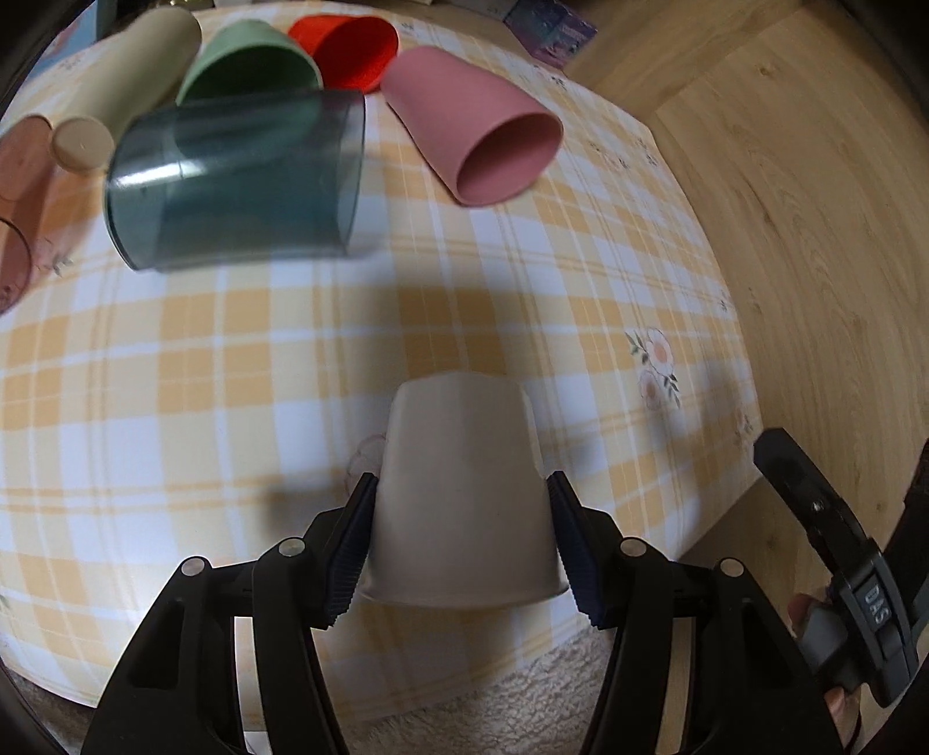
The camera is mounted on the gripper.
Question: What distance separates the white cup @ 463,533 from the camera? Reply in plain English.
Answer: The z-distance from the camera to the white cup @ 463,533 is 85mm.

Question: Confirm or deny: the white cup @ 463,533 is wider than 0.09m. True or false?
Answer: false

